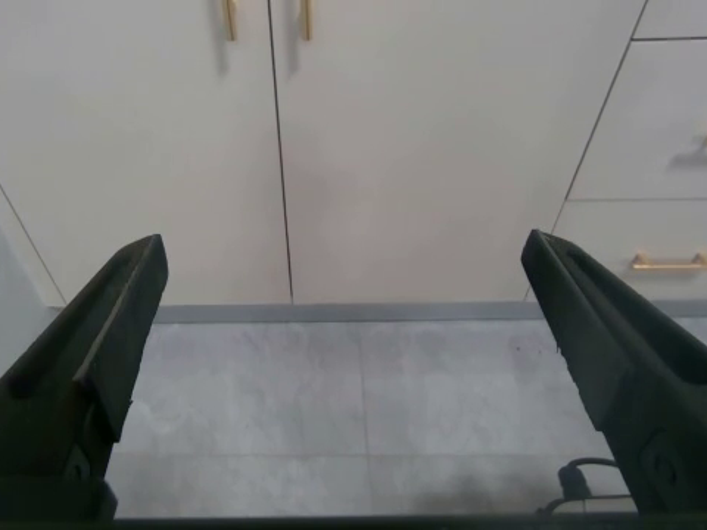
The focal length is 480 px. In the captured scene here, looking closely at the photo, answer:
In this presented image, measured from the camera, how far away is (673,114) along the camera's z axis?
65.9cm

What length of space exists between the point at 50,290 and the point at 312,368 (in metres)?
0.49

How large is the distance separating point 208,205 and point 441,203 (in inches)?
13.67

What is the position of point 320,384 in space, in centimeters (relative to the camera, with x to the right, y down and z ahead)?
(-6.2, 22.3, 87.9)

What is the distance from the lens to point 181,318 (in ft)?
3.12

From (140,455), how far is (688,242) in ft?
3.27

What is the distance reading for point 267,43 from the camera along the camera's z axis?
541 millimetres

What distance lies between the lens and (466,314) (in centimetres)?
99.1

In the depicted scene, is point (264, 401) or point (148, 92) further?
point (264, 401)

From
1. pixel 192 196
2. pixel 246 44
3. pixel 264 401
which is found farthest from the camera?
pixel 264 401

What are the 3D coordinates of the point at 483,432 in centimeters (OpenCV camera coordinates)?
(22.2, 28.6, 82.8)

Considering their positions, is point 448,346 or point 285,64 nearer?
point 285,64

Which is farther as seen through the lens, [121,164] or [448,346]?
[448,346]

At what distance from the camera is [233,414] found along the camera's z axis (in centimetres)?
82.9

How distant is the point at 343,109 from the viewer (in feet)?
1.99

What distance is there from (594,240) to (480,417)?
1.161 feet

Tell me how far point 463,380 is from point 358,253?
0.32m

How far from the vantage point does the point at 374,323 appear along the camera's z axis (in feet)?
3.22

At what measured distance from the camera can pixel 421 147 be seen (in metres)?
0.66

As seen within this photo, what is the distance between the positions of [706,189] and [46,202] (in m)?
0.99

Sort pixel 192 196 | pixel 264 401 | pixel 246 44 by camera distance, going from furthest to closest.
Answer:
pixel 264 401 → pixel 192 196 → pixel 246 44

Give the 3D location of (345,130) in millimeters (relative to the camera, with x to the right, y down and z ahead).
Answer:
(-11, -177, 627)

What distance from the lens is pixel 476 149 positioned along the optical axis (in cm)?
66.5
